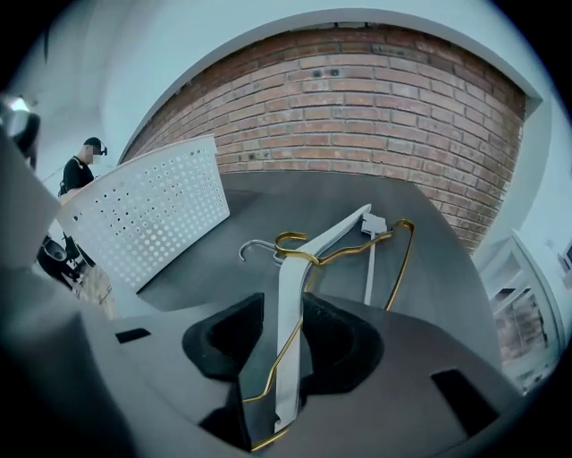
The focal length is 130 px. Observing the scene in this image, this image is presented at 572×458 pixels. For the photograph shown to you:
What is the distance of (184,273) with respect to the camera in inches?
8.71

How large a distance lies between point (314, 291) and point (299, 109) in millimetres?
682

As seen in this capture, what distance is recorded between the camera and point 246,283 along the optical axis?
20.0 cm

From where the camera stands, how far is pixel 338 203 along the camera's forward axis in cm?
36.5

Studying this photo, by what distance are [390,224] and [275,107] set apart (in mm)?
667

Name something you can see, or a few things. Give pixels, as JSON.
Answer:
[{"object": "white hanger", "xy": [325, 236]}, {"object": "gold hanger", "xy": [399, 259]}]

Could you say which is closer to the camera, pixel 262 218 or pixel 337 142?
pixel 262 218

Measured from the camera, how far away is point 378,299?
0.495 feet

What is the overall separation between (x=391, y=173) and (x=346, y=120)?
1.000 ft

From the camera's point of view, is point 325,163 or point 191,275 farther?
point 325,163

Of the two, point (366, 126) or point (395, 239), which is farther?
point (366, 126)

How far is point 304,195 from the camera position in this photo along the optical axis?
42.5cm

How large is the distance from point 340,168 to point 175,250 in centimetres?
68.3

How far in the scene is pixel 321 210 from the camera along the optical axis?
0.343 m

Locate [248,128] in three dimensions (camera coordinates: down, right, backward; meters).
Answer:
(-0.524, -0.187, -0.622)

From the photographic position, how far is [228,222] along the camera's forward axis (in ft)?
1.134

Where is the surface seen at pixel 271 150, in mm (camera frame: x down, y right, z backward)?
(-395, -61, -655)

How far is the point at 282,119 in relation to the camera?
1.766 ft
